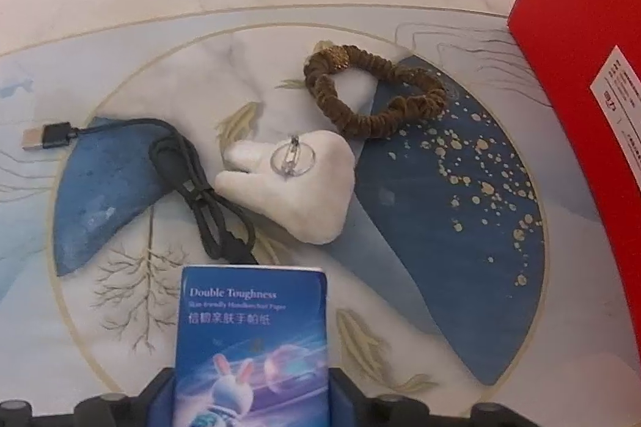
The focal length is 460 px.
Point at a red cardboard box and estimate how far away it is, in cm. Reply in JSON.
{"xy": [632, 196], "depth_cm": 17.7}
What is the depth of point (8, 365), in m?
0.182
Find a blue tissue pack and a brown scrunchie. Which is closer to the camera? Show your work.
Blue tissue pack: at (253, 343), depth ≈ 14.9 cm
Brown scrunchie: at (368, 98), depth ≈ 23.7 cm
Compare the depths: 14.9 < 23.7
Closer to the camera: blue tissue pack
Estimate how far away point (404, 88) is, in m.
0.240
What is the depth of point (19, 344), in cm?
18.6
